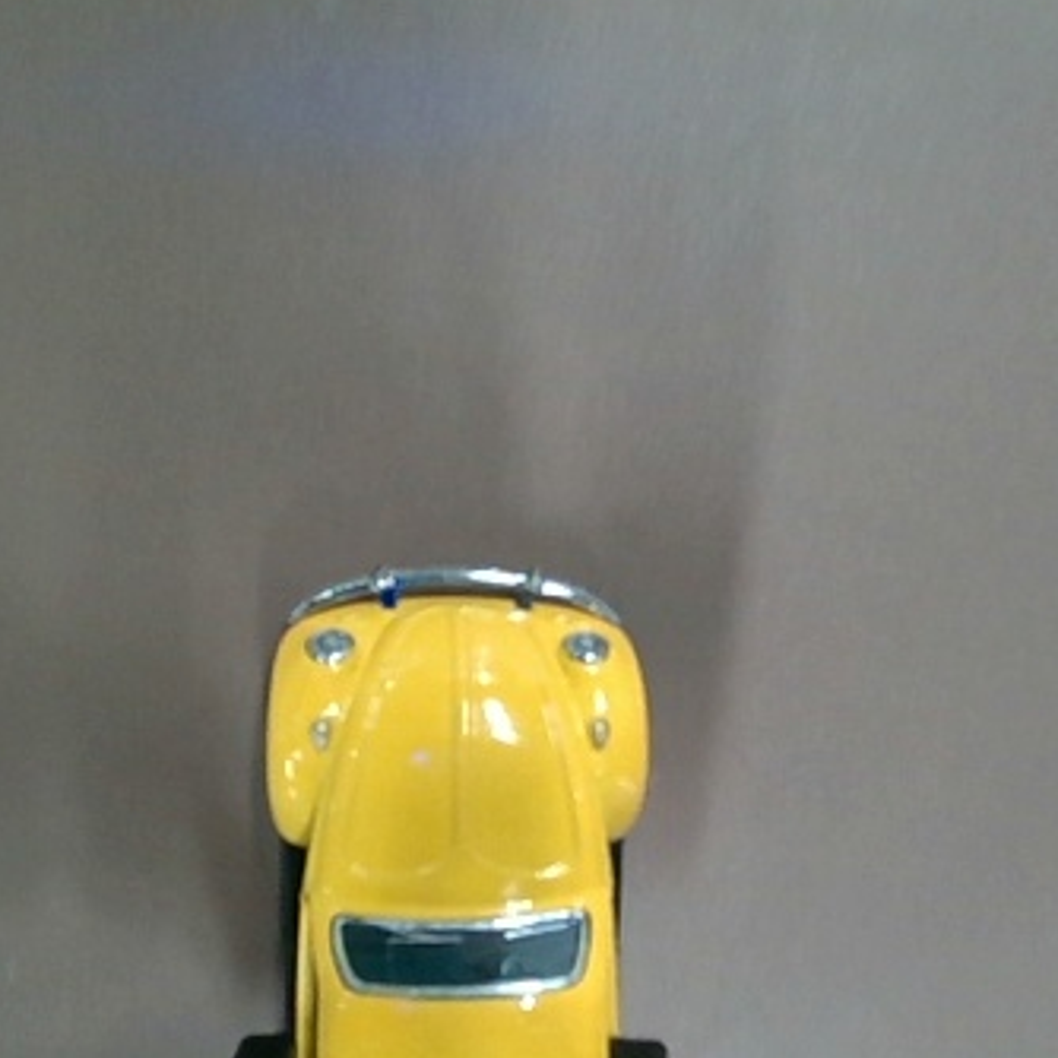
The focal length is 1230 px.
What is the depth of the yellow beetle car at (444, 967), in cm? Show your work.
Real span: about 3.8 cm
Endpoints: (296, 967), (616, 967)
Apparent span = 616 - 296 = 320 px
Distance = focal length * real span / apparent span = 1230 * 3.8 / 320 = 14.6 cm
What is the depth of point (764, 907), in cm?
17.9
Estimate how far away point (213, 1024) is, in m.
0.18
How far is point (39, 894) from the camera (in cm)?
17.0
